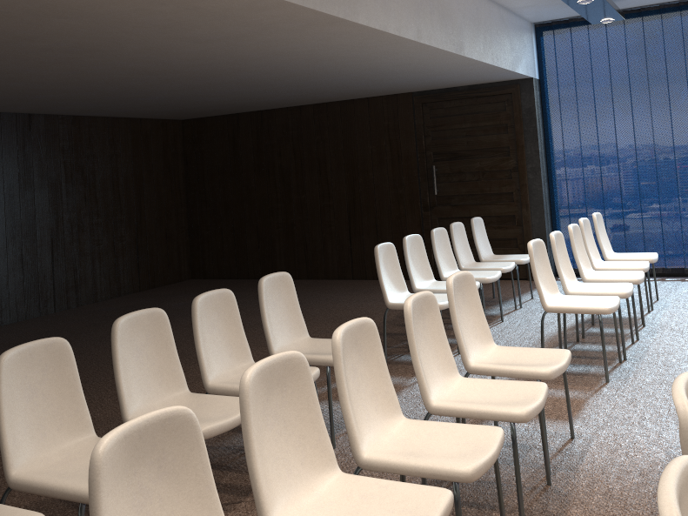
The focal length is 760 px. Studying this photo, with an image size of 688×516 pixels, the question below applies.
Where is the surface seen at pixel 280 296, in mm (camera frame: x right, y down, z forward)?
(-387, 226, 4729)

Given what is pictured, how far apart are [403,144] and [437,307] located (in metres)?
6.51

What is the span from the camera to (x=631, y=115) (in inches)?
349

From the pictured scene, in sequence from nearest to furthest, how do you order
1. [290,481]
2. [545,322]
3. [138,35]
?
[290,481], [138,35], [545,322]

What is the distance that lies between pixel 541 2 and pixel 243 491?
20.3 feet

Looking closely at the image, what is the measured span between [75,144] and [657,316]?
7.14 m

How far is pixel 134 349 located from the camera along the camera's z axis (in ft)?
11.9

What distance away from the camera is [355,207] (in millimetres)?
10429

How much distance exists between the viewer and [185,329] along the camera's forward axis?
26.0 feet

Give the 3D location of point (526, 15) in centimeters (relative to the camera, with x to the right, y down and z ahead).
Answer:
(214, -282, 862)

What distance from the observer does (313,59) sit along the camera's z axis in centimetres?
638

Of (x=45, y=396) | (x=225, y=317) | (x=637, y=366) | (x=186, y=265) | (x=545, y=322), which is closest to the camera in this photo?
(x=45, y=396)

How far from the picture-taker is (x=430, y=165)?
9881mm

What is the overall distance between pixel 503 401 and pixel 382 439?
2.17 ft

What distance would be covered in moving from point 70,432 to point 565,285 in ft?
12.6

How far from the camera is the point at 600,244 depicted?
7.45 m

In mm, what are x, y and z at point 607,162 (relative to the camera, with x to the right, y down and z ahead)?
(3137, -1136, 9061)

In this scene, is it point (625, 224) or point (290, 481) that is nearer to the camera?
point (290, 481)

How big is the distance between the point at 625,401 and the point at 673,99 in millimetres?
5116

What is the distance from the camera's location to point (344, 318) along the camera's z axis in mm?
7943

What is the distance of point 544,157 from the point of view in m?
9.39

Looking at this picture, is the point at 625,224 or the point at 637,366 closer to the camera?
the point at 637,366
